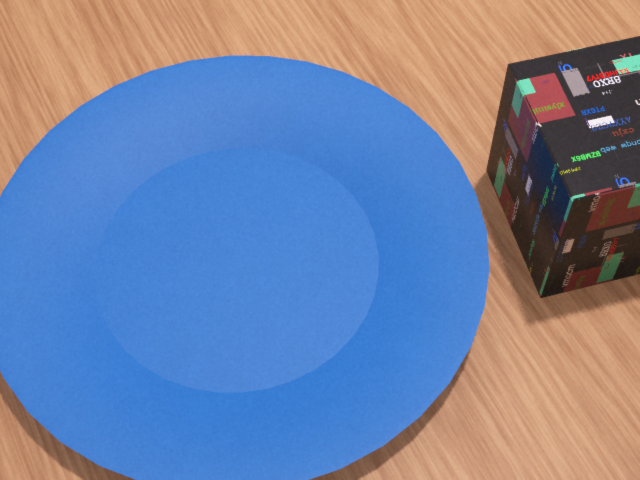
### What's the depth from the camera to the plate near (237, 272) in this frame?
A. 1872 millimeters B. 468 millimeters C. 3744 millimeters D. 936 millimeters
B.

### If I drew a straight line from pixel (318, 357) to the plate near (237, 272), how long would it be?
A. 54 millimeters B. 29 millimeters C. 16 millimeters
A.

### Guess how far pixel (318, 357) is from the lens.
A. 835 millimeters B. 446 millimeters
B.

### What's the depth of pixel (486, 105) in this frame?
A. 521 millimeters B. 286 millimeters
A.

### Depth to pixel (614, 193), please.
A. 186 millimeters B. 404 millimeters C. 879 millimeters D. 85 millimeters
B.

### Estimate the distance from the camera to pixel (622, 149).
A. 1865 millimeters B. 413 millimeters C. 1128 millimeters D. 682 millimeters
B.

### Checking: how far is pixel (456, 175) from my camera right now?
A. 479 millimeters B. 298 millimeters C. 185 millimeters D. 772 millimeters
A.

